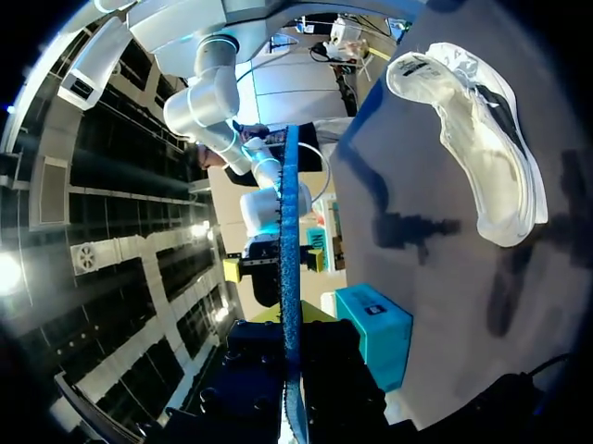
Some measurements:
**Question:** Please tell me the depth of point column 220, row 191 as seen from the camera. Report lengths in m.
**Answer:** ~2.204 meters

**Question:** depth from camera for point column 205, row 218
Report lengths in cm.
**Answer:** ~611.4 centimeters

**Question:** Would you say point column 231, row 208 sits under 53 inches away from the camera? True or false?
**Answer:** false

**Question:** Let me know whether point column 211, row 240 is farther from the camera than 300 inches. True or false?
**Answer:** false

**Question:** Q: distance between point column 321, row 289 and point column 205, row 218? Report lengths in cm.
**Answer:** ~501.3 centimeters

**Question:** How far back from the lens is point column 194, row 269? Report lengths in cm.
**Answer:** ~548.4 centimeters

